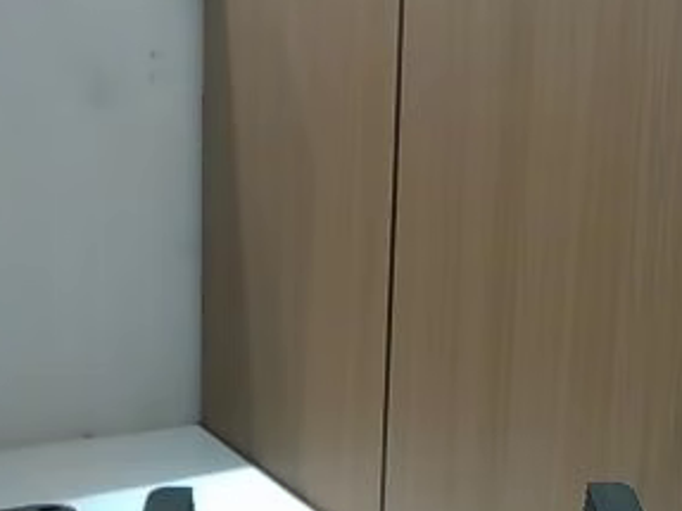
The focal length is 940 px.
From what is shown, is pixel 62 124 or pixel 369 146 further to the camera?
pixel 62 124

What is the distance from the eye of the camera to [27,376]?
864mm

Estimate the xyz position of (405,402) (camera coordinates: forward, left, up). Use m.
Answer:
(0.646, -0.044, -0.103)

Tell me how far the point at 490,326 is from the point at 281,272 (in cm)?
27.3

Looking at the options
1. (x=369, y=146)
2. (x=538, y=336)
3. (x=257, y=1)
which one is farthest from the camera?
(x=257, y=1)

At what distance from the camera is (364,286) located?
0.682 m

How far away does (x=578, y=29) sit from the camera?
1.603 feet

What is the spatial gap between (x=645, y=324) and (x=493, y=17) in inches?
7.91

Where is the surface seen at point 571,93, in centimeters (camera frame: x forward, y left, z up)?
(49.6, -12.0, 8.4)

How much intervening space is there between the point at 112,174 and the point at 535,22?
0.489 m

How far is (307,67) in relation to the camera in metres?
0.740

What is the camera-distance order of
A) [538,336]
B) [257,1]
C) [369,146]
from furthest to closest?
[257,1] → [369,146] → [538,336]

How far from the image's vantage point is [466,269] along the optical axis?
579 millimetres

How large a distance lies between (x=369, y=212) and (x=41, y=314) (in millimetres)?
366

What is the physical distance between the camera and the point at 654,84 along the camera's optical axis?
44.9cm

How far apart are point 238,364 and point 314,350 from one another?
0.513ft

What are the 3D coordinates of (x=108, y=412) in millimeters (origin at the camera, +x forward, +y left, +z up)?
(910, 229, -155)

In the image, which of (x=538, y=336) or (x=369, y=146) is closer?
(x=538, y=336)

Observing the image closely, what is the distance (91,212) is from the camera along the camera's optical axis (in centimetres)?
87.6

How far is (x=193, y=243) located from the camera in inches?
36.83

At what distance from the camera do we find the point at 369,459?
2.265 ft

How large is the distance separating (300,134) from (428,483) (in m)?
0.295

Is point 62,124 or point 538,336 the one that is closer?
point 538,336
